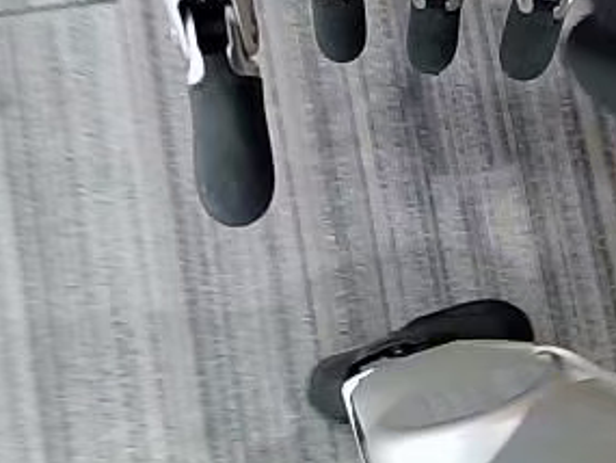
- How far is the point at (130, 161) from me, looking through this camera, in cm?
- 57.2 centimeters
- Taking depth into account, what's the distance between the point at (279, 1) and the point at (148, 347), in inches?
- 11.9 inches
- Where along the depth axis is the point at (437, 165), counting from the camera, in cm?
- 54.8 centimeters
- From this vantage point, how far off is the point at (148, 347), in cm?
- 56.1 centimeters
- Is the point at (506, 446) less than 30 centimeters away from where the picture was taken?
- yes
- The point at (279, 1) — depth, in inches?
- 22.3 inches
